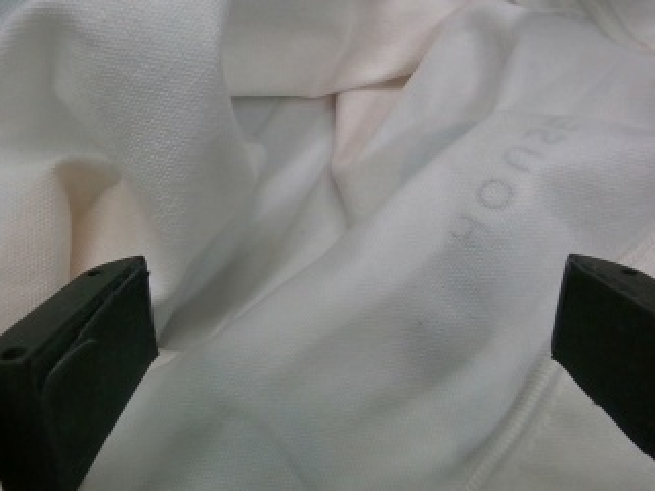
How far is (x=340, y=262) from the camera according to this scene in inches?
4.78

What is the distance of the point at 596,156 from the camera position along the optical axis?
0.389ft

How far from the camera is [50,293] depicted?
0.112 m

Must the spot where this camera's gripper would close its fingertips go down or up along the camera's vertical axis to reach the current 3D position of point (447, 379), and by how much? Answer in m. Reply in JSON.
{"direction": "down", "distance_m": 0.027}

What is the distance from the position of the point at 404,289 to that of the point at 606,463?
0.063 meters

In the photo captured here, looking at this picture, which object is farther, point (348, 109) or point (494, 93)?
point (348, 109)

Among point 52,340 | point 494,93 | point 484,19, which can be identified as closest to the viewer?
point 52,340

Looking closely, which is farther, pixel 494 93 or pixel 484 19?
pixel 484 19

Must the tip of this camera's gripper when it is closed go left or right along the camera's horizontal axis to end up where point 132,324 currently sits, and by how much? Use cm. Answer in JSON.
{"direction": "left", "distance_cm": 4.1}

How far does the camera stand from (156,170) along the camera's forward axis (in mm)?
104

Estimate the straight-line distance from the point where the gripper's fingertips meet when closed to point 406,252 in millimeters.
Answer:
18

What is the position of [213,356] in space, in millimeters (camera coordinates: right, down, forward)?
(-30, 30, 117)

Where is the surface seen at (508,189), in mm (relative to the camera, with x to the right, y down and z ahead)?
(48, -15, 121)

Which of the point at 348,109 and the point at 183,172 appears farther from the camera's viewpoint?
the point at 348,109

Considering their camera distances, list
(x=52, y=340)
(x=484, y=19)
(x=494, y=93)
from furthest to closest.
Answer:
(x=484, y=19), (x=494, y=93), (x=52, y=340)

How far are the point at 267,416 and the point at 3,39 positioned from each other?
0.112 m

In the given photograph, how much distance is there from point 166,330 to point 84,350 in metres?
0.089

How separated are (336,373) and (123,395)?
55 millimetres

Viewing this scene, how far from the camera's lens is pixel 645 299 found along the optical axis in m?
0.065

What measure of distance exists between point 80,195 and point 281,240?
0.240ft

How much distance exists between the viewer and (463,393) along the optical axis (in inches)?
4.61

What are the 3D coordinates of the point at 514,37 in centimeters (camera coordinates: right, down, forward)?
(6.6, -7.4, 16.0)

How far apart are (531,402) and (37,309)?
0.386 ft

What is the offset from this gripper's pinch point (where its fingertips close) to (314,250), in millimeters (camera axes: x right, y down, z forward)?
(-10, -6, 58)

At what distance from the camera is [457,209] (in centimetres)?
12.2

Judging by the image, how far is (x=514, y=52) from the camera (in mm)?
155

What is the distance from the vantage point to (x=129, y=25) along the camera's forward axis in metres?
0.093
